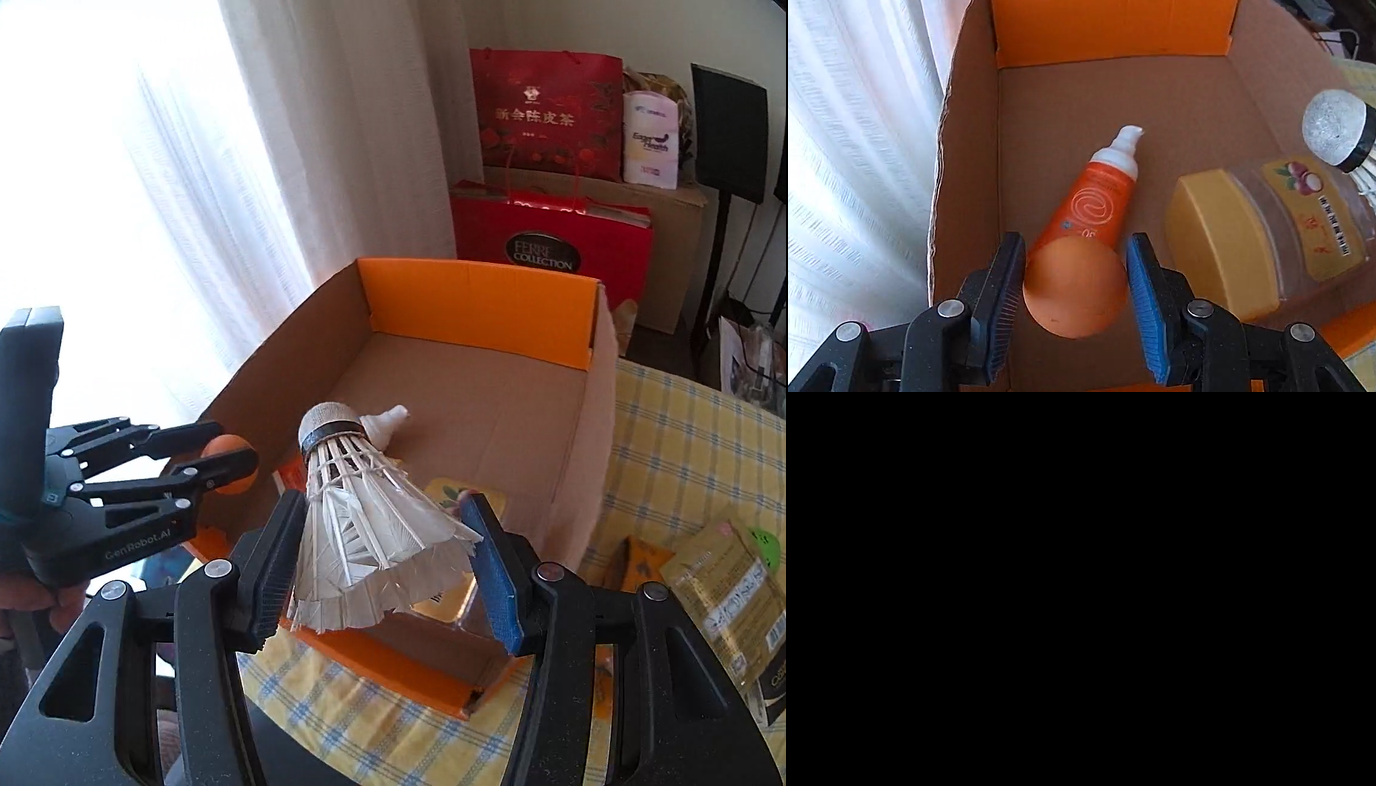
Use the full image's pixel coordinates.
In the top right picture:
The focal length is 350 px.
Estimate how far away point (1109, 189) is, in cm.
20.8
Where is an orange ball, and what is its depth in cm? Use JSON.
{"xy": [1076, 289], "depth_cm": 10.5}
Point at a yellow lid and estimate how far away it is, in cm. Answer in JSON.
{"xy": [1264, 237], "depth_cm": 15.3}
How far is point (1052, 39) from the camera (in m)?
0.30
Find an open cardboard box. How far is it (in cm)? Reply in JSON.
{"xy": [1111, 27], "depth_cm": 29.6}
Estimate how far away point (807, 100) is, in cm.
20.4
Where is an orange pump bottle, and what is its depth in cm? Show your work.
Pixel: (1092, 203)
Edge pixels: (1073, 185), (1123, 219)
Size in pixels = √((1123 − 1073)² + (219 − 185)²) = 60 px
Actual size ≈ 3.7 cm
Distance = focal length × actual size / size in pixels = 350 × 3.7 / 60 = 21.6 cm
